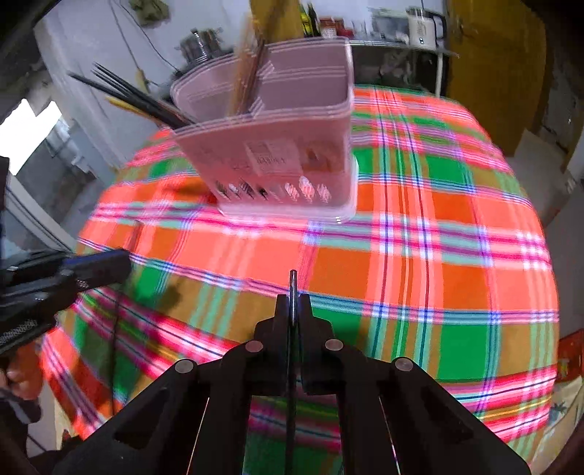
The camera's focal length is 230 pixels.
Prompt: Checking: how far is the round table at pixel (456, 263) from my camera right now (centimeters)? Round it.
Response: Its depth is about 15 centimeters.

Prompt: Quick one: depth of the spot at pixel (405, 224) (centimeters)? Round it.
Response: Maybe 18 centimeters.

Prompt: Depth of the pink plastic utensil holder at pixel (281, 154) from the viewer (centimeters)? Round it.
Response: Estimated at 15 centimeters.

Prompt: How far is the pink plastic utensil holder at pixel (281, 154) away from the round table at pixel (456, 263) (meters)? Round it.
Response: My estimate is 0.17 meters.

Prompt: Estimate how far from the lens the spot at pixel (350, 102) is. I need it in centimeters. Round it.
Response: 11 centimeters, roughly.

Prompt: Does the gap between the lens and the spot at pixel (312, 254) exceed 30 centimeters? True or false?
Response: false

